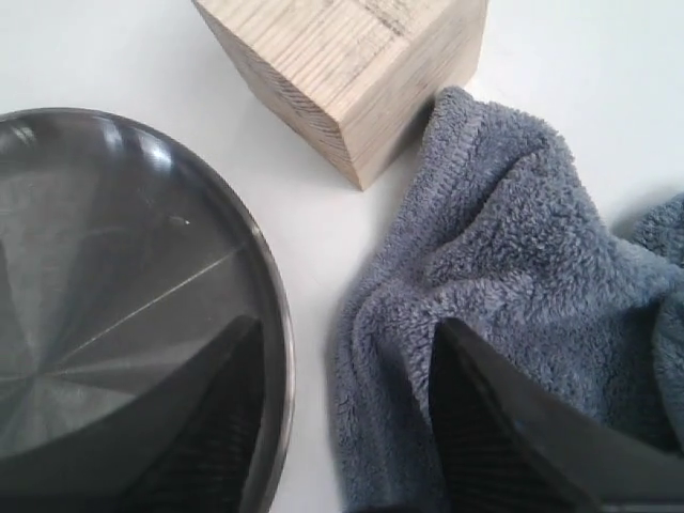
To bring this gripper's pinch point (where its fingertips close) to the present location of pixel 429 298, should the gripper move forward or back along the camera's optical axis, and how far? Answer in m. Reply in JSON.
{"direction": "forward", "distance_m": 0.073}

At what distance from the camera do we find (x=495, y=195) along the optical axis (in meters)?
0.201

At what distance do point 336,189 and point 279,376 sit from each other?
6.41 inches

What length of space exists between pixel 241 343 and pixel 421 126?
0.175m

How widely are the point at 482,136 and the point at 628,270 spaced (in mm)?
73

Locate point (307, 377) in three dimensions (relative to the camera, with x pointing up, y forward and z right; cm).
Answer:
(-6.5, 24.1, -1.6)

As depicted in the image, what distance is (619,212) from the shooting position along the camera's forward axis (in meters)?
0.238

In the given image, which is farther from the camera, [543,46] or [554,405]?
[543,46]

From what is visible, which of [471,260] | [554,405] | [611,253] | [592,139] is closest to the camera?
[554,405]

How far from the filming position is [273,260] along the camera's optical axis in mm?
241

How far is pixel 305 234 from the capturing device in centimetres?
25.5

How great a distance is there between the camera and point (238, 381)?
0.086 metres

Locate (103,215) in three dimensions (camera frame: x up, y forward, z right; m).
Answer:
(0.010, 0.262, -0.118)

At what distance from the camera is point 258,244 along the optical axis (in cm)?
24.3

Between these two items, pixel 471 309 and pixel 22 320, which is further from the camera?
pixel 22 320

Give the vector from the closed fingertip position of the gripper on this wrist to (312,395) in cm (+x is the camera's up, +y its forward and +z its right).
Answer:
(-3.9, 11.9, -1.5)

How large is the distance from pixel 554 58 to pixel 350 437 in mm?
202

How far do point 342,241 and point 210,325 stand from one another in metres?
0.073

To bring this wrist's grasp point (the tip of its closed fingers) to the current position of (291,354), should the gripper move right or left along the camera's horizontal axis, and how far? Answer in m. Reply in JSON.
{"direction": "left", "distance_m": 0.024}

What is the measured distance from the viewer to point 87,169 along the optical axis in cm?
26.2

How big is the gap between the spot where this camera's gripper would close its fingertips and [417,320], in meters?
0.073

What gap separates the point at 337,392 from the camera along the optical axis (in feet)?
0.767

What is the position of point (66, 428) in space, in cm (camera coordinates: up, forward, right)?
(-8.8, 24.2, -12.5)

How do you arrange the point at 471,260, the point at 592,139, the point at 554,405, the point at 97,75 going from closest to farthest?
the point at 554,405 → the point at 471,260 → the point at 592,139 → the point at 97,75

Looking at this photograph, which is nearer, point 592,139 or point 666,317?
point 666,317

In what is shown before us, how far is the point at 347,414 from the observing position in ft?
0.753

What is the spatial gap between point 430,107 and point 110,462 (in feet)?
0.687
